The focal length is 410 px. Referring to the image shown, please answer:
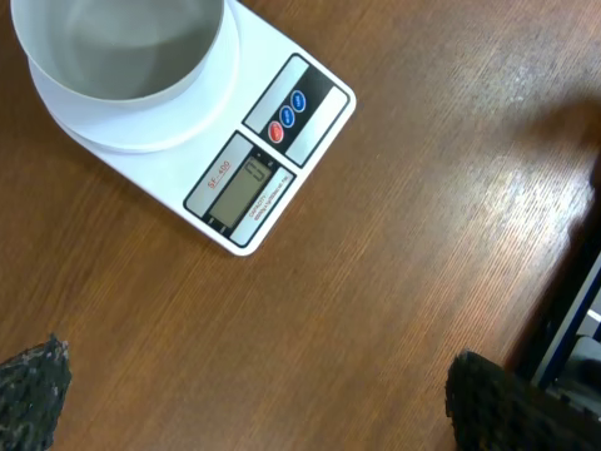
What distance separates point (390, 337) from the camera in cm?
32.4

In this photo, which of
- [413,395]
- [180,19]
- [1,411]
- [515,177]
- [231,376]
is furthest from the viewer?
[515,177]

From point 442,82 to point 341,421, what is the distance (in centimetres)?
28.2

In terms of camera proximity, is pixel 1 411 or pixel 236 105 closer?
pixel 1 411

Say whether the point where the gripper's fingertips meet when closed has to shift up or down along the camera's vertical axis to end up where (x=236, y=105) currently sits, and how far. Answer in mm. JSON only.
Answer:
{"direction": "up", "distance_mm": 121}

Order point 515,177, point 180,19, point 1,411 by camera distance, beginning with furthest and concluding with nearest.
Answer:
point 515,177 → point 180,19 → point 1,411

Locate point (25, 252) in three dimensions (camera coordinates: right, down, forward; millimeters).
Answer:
(-205, 20, 285)

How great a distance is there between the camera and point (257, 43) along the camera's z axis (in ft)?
0.974

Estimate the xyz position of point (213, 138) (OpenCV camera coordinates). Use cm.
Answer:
(-6.3, -6.2, 28.8)

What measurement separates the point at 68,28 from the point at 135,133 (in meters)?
0.083

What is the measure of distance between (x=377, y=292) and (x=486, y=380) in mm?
238

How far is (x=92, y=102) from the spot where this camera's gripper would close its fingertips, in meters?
0.195

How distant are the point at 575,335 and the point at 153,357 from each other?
12.59 inches

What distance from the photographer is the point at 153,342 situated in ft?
0.969

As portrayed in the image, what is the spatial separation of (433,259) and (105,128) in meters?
0.262

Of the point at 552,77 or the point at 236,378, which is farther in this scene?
the point at 552,77

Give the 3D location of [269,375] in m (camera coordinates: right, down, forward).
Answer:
(-0.024, 0.114, 0.308)

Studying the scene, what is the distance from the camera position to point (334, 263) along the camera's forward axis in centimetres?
32.0

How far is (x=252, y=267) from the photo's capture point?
31.0 cm

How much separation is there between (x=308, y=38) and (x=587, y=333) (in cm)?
31.4

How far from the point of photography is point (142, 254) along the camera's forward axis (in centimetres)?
29.8

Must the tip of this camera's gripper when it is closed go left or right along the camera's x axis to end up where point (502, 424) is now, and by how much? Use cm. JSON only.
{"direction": "right", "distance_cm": 4.9}

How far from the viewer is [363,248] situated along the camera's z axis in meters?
0.324

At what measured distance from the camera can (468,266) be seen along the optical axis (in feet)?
1.105

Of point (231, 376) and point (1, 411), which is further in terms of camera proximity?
point (231, 376)

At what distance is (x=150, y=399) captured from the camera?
29.3 centimetres

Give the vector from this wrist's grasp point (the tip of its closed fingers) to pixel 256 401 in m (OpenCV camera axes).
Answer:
(-0.025, 0.099, 0.210)
